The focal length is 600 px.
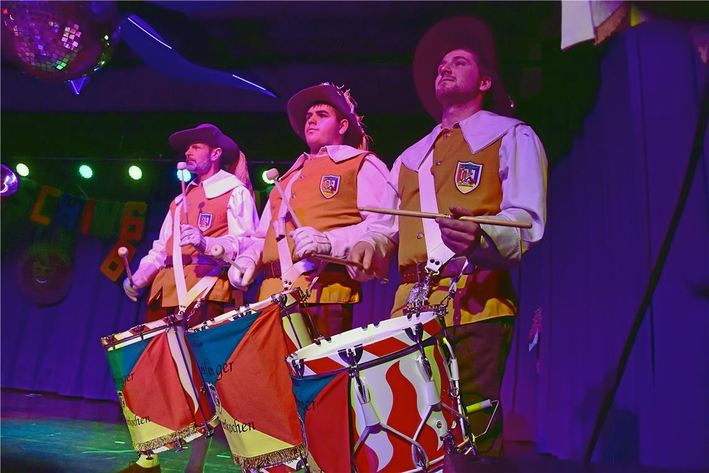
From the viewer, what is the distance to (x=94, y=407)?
16.4 feet

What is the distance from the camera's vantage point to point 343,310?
1.96 m

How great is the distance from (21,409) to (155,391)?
2.91m

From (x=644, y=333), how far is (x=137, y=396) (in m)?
1.93

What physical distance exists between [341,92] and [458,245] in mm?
1090

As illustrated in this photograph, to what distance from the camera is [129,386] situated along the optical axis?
2209mm

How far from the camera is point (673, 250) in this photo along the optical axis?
2100 mm

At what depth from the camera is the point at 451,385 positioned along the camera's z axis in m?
1.38

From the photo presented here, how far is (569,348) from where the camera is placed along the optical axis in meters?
3.32

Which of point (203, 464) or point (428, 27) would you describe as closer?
point (203, 464)

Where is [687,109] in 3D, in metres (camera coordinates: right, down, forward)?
(1.16, -0.44, 2.09)

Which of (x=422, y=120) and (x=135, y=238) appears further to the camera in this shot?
(x=135, y=238)

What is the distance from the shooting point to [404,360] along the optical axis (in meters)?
1.32

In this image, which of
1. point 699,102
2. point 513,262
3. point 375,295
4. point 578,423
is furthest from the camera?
point 375,295

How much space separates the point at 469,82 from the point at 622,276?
4.06ft

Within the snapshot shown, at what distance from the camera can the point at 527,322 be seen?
434cm

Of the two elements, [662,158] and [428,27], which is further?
[428,27]

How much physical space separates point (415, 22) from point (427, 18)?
0.35 feet

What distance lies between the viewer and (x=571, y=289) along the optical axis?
3.30 m

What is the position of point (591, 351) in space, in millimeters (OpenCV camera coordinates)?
(1167, 566, 2953)

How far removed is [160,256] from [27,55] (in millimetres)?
995

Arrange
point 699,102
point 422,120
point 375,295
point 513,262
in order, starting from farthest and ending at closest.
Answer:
1. point 375,295
2. point 422,120
3. point 699,102
4. point 513,262

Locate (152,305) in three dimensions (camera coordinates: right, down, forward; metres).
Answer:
(-0.89, 0.30, 2.65)
